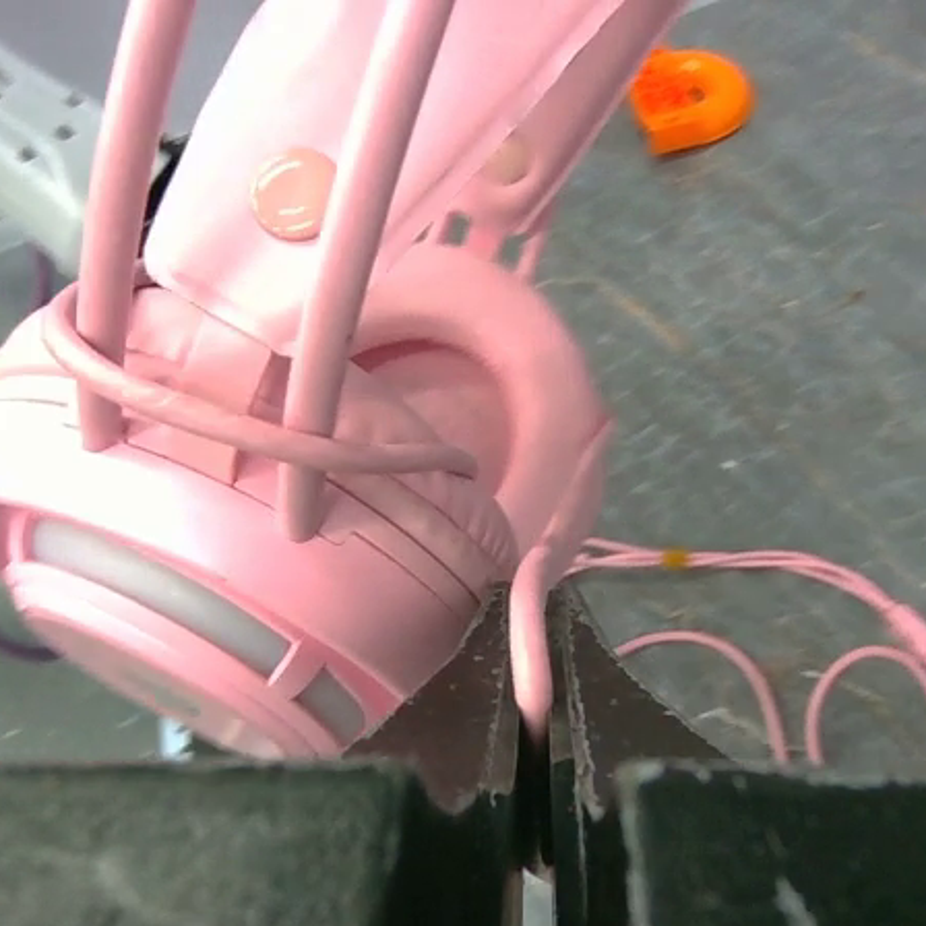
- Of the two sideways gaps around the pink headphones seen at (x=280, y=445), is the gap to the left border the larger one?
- No.
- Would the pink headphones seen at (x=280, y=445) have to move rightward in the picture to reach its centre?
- Yes.
